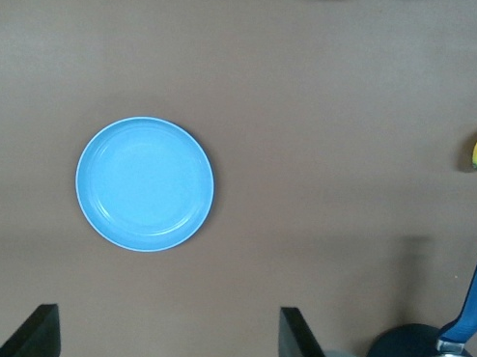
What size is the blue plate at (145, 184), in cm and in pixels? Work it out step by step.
Physical size ≈ 20.2 cm
Edges: (75, 184), (213, 184)
Apparent size = 213 − 75 = 138 px
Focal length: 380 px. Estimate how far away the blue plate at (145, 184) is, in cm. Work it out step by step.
Depth = focal length × physical size ÷ apparent size = 380 × 20.2 ÷ 138 = 55.6 cm
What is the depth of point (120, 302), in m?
0.603
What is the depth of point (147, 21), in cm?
51.2
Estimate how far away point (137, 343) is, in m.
0.618
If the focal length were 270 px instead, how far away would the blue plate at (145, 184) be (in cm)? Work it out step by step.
Depth = focal length × physical size ÷ apparent size = 270 × 20.2 ÷ 138 = 39.5 cm
